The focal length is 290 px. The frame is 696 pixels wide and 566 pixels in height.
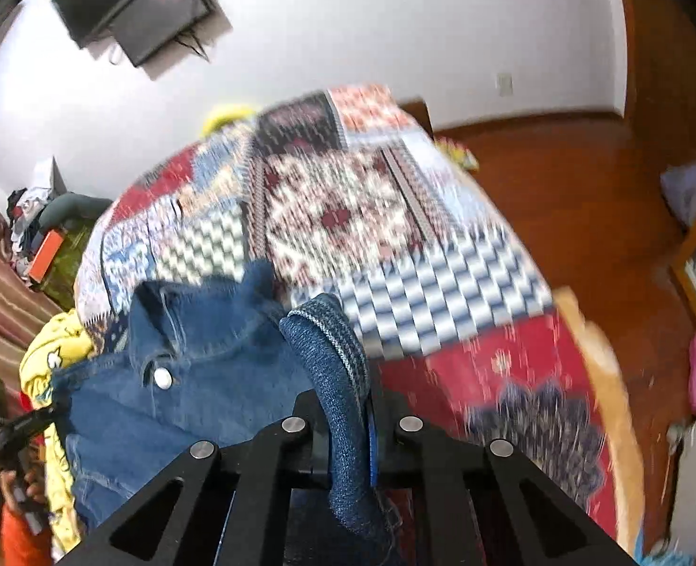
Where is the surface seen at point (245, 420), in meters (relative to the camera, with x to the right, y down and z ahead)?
(-0.072, 0.095, 0.178)

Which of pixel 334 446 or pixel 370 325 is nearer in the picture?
pixel 334 446

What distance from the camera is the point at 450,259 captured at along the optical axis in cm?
25.5

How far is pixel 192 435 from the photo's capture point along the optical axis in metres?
0.182

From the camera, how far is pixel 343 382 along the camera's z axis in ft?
0.271

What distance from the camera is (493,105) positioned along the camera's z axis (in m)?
1.084

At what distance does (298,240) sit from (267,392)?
193 millimetres

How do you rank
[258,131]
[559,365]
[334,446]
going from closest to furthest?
1. [334,446]
2. [559,365]
3. [258,131]

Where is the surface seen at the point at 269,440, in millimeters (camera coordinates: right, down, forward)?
(-21, 42, 68)

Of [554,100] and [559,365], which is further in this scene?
[554,100]

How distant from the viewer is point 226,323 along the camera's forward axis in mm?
227

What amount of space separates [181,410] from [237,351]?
0.073 metres

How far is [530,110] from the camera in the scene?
108.1 centimetres

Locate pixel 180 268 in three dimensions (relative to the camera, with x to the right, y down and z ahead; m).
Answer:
(-0.218, -0.022, 0.335)

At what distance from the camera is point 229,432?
177mm

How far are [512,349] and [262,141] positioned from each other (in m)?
0.428

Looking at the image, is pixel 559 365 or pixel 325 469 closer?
pixel 325 469

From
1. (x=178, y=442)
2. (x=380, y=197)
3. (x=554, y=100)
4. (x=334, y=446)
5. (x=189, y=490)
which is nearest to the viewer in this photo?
(x=189, y=490)

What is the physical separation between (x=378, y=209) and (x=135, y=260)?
451 millimetres

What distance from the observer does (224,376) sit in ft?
0.658

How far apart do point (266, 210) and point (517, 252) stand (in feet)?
0.969

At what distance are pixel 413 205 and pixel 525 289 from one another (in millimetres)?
164

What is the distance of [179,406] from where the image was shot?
0.196 m
